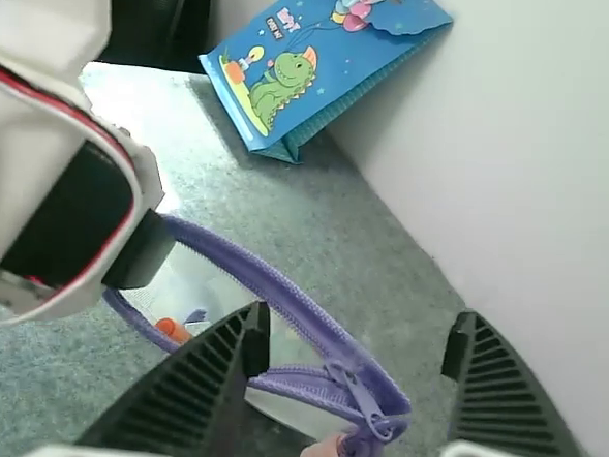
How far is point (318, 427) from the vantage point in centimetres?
33.8

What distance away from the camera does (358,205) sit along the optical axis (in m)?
0.577

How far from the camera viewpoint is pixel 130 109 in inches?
20.95

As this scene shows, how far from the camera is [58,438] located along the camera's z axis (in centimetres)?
27.9

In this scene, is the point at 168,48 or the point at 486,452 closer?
the point at 486,452

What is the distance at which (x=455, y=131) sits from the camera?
0.516m

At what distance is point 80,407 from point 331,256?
0.885 ft

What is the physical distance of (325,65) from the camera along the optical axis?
1.789ft

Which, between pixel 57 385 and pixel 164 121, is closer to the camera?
pixel 57 385

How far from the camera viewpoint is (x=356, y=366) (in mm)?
157

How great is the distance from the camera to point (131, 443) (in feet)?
0.256

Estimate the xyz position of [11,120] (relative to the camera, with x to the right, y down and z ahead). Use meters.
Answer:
(-0.060, -0.022, 0.096)

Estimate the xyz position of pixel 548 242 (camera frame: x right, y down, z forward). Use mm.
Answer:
(236, 13, 450)

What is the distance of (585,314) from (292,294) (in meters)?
0.379

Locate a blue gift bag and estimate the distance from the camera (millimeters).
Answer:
(310, 50), 561 millimeters

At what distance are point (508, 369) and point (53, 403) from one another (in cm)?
28.8

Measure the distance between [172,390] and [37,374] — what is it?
0.261 m

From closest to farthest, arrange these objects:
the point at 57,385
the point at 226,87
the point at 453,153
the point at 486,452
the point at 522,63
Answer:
the point at 486,452 → the point at 57,385 → the point at 522,63 → the point at 453,153 → the point at 226,87
